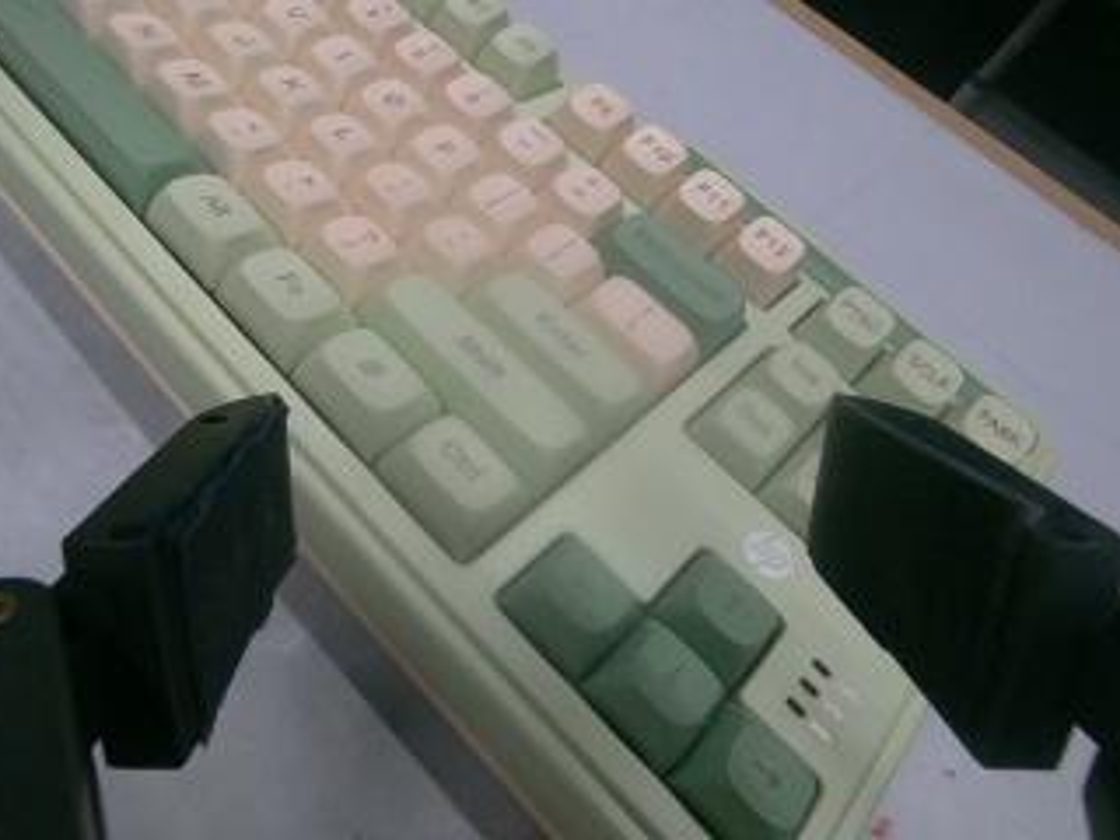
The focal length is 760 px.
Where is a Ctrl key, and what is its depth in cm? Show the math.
Pixel: (446, 470)
Edge pixels: (410, 434), (499, 533)
Apparent span = sqrt((499 - 410)**2 + (533 - 434)**2) = 133 px
Physical span ~ 2.3 cm
Distance = focal length * physical span / apparent span = 760 * 2.3 / 133 = 13.1 cm
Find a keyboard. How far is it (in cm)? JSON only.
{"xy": [383, 225], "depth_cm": 16.1}
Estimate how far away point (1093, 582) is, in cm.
6.3
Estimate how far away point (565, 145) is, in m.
0.197
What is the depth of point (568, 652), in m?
0.120
